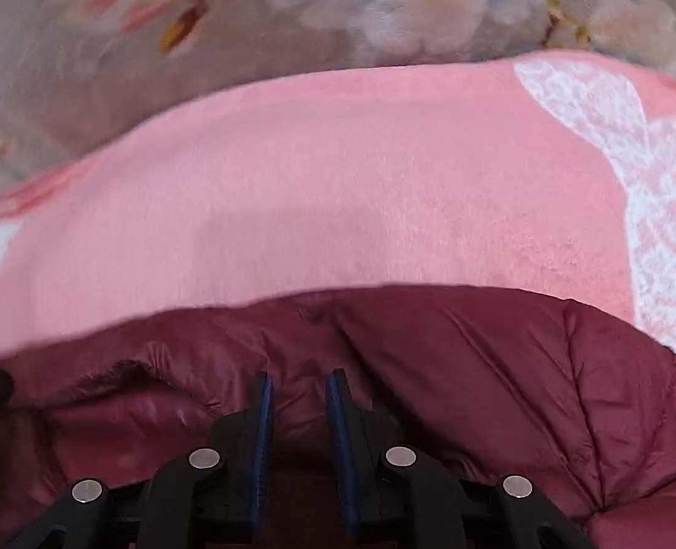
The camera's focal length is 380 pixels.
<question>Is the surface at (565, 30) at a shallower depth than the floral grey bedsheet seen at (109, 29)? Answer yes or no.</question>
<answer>No.</answer>
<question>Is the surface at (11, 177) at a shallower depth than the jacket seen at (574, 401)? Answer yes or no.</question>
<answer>No.</answer>
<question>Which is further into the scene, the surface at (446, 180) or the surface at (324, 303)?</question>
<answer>The surface at (446, 180).</answer>
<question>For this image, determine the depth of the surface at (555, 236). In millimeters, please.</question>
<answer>161 millimeters.</answer>
